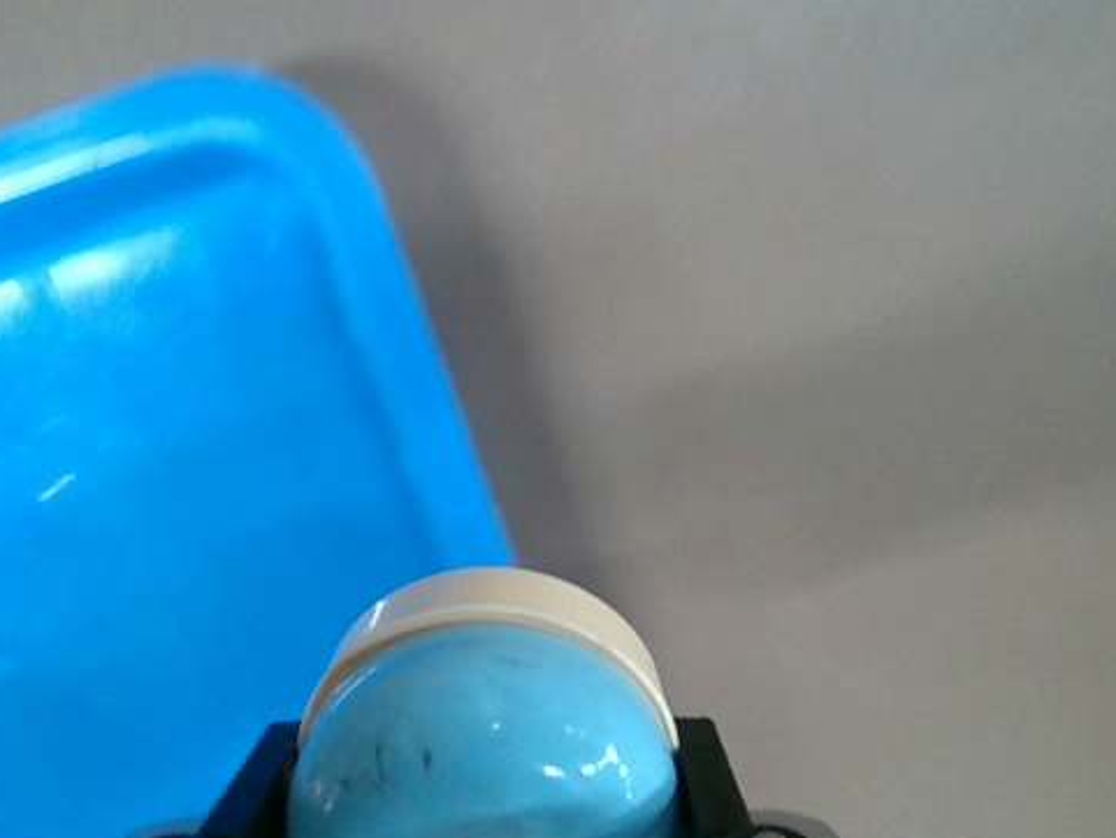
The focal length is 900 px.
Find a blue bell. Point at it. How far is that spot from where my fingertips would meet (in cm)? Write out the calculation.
Where the fingertips would meet: pixel (489, 757), depth ~ 16.4 cm
Blue bell: pixel (481, 788), depth ~ 11.8 cm
Forward = object depth - fingertip depth = 11.8 - 16.4 = -4.6 cm
Right of the fingertips ~ 0.2 cm
Down from the fingertips ~ -1.3 cm
Total distance = sqrt(forward**2 + right**2 + down**2) = sqrt((-4.6)**2 + 0.2**2 + (-1.3)**2) = 4.8 cm
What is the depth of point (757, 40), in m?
0.209
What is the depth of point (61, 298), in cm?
22.8
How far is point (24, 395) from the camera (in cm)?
23.7
